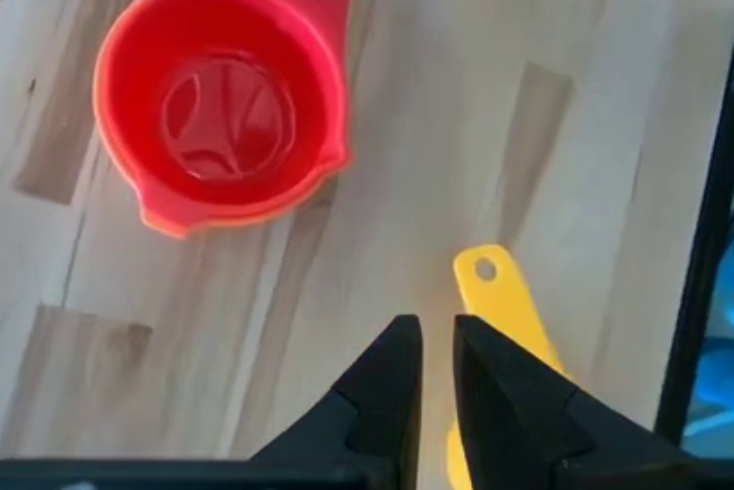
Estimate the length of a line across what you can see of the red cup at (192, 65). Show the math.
Real size ≈ 8.1 cm
Endpoints: (99, 53), (345, 86)
Apparent size = √((345 − 99)² + (86 − 53)²) = 248 px
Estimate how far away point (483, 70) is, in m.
0.29
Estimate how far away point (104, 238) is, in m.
0.23
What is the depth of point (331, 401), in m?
0.07
